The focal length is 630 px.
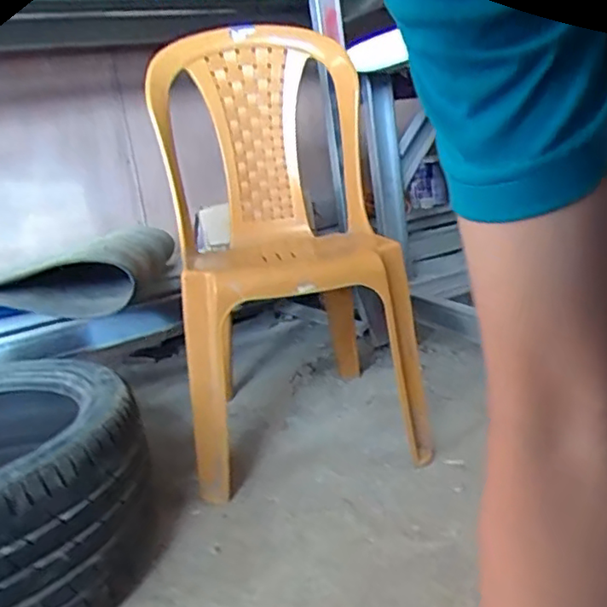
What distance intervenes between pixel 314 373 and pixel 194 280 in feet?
2.11

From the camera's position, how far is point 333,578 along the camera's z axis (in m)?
0.92

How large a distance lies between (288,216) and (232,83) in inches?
11.79

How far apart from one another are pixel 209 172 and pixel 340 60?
21.03 inches

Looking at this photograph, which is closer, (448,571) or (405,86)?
(448,571)

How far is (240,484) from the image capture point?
1.19 meters

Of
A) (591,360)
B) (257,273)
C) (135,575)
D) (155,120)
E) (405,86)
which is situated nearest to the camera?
(591,360)

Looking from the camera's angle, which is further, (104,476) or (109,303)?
(109,303)

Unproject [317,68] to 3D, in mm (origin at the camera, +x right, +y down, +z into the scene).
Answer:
(34, -573, 1532)

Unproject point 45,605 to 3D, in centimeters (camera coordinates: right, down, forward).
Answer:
(-33.0, 38.6, 80.3)

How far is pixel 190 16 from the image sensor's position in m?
1.66

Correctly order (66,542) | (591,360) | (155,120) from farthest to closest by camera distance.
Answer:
1. (155,120)
2. (66,542)
3. (591,360)

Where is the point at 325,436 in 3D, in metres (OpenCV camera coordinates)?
(0.047, 0.289, 1.370)

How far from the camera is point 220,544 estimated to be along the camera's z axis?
3.400 ft

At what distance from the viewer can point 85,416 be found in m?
0.93

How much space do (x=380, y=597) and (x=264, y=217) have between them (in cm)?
79.8

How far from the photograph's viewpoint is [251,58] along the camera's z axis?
1302 millimetres

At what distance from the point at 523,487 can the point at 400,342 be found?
0.88 meters

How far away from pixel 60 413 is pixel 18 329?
0.20m

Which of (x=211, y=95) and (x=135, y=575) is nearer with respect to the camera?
(x=135, y=575)

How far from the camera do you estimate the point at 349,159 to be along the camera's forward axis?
132.8cm

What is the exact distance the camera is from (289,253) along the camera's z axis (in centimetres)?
132.2

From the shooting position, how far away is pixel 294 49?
129.8 cm
